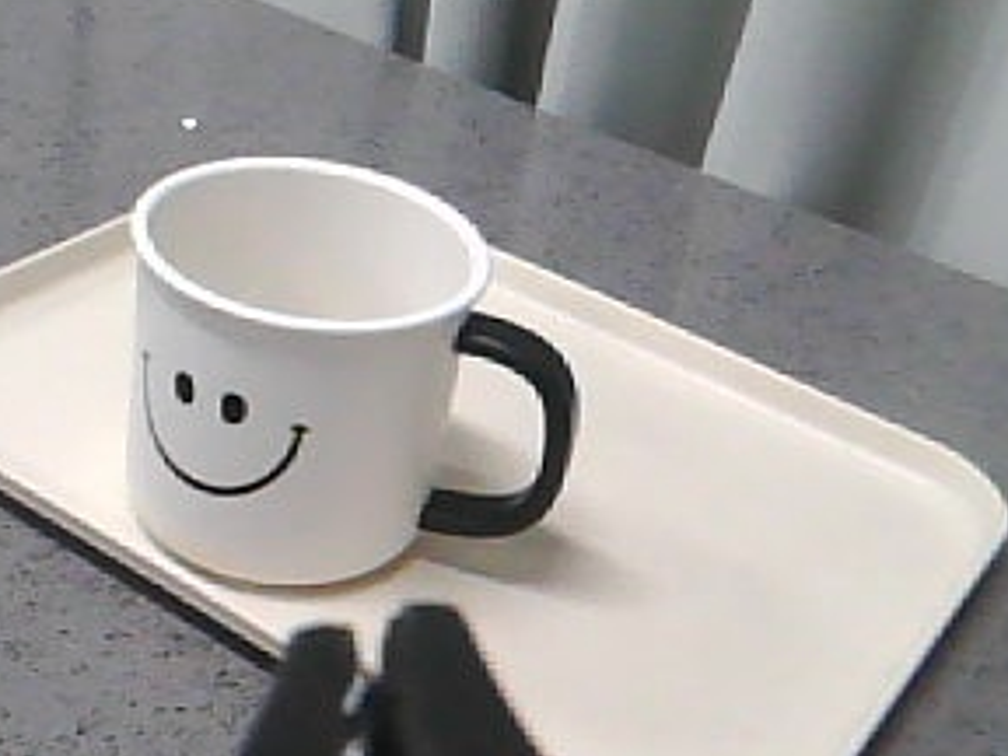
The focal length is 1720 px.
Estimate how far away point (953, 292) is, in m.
0.671
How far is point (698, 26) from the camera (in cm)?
75.4
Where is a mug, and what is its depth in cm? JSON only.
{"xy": [309, 288], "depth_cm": 49.5}
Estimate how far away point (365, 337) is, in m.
0.410
